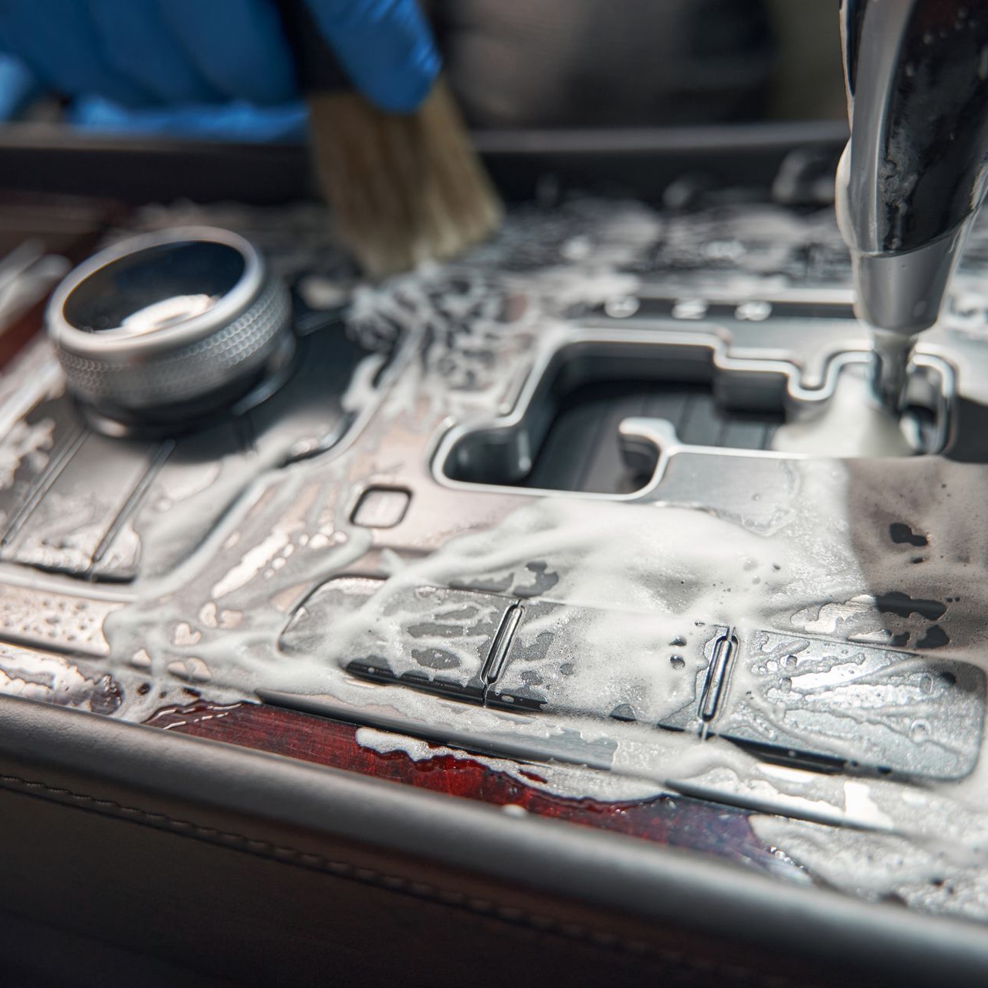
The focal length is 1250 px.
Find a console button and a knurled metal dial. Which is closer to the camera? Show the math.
Console button: at (852, 705), depth ≈ 20.1 cm
Knurled metal dial: at (167, 325), depth ≈ 26.6 cm
Comparison: 20.1 < 26.6
Closer: console button
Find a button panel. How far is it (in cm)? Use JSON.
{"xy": [658, 673], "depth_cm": 21.1}
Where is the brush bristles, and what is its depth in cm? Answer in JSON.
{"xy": [400, 180], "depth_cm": 31.7}
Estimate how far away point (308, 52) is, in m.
0.304
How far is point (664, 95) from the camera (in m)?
0.412
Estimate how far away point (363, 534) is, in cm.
24.6
